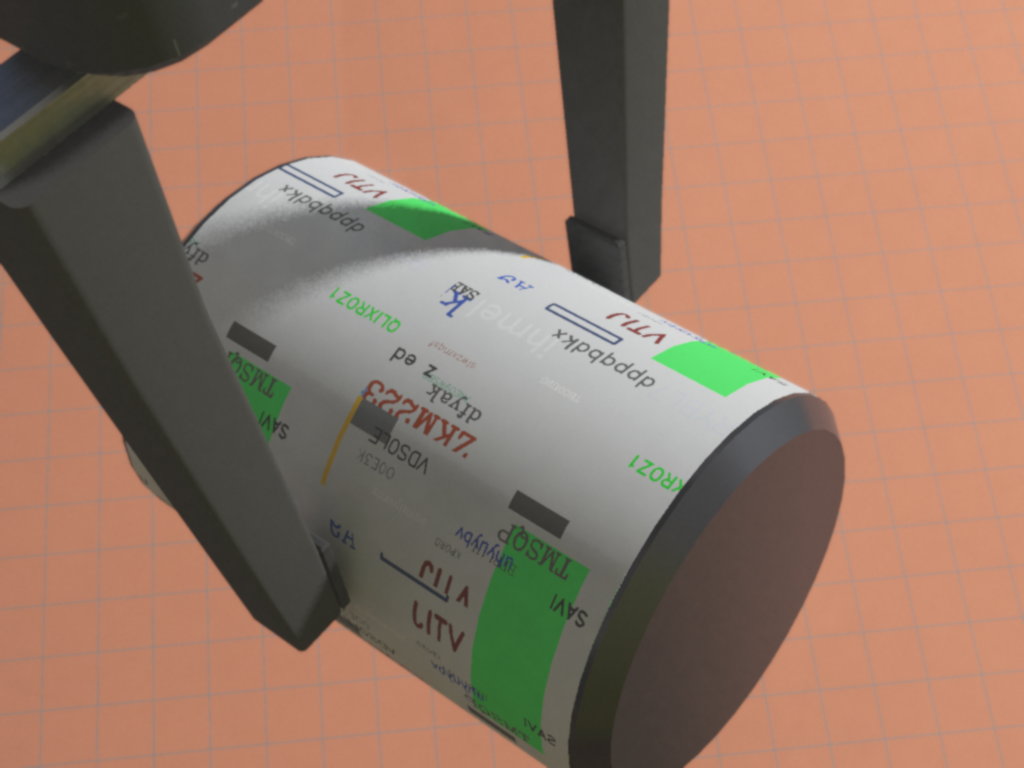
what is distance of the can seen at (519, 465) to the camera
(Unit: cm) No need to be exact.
25 cm
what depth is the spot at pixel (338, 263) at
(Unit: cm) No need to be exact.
28 cm
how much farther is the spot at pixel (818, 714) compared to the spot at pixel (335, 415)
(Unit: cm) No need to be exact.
31 cm
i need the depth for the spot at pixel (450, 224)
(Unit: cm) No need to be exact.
29 cm
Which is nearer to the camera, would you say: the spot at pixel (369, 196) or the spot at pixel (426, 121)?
The spot at pixel (369, 196)
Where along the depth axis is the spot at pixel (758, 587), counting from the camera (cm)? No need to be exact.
27 cm
